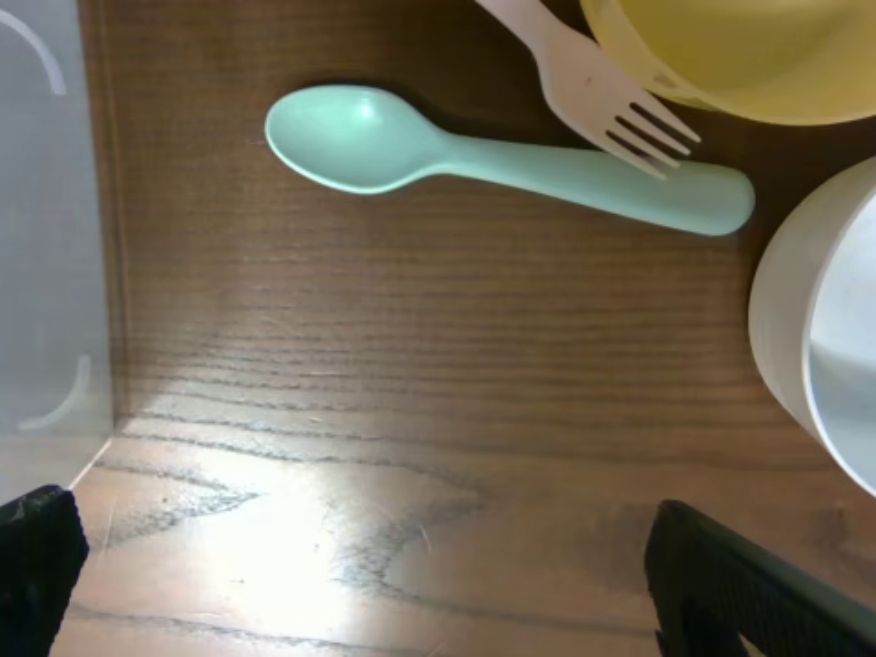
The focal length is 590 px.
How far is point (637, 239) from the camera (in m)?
0.20
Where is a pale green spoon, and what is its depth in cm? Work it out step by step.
Pixel: (351, 135)
Edges: (265, 128), (751, 186)
Size in pixels = sqrt((751 - 265)^2 + (186 - 128)^2) = 489 px
Physical size ≈ 15.9 cm
Distance = focal length * physical size / size in pixels = 590 * 15.9 / 489 = 19.2 cm
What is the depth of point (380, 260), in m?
0.21
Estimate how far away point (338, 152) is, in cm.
19.1
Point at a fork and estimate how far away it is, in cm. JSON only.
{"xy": [594, 97], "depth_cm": 18.9}
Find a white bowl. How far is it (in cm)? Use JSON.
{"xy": [849, 276], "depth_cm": 20.0}
